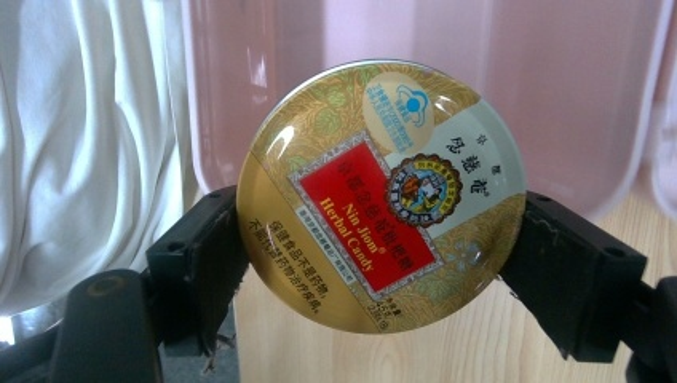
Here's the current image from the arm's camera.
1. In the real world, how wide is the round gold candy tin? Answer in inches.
2.5 inches
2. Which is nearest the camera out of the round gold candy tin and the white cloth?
the round gold candy tin
